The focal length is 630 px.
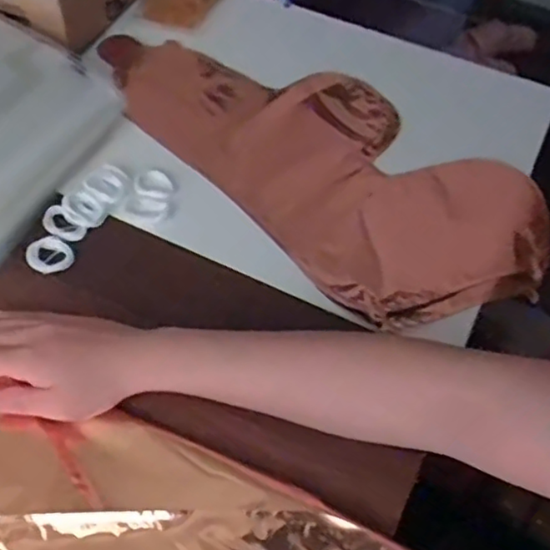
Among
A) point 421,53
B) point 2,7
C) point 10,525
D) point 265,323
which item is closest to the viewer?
point 10,525

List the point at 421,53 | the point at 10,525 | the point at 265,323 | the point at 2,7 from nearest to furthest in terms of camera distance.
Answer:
the point at 10,525 → the point at 265,323 → the point at 2,7 → the point at 421,53

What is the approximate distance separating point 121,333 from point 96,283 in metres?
0.092

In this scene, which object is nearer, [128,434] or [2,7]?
[128,434]

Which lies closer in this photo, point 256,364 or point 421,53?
point 256,364

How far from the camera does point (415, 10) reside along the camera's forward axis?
641 millimetres

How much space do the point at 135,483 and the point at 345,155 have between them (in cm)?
35.0

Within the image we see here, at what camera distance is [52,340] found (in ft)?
1.311

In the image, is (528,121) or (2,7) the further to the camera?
(528,121)

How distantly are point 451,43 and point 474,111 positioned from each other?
131 millimetres

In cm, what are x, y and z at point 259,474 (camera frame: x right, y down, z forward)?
(-1.1, 13.1, 40.3)

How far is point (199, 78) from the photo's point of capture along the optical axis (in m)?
0.630

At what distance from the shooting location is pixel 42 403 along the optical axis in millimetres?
389

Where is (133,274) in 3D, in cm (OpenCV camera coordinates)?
(-11.2, 0.0, 49.1)

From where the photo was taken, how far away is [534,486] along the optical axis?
36.1 centimetres

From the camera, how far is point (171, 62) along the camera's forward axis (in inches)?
24.66

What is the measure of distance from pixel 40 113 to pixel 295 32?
1.082 ft

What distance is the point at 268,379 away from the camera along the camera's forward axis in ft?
1.294

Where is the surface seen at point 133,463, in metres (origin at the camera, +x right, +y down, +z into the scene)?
(-0.091, 0.122, 0.393)

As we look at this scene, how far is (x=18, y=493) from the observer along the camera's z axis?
14.96 inches

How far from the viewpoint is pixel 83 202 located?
51.1 cm

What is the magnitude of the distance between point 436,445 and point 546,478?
0.206ft

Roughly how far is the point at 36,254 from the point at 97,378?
5.65 inches
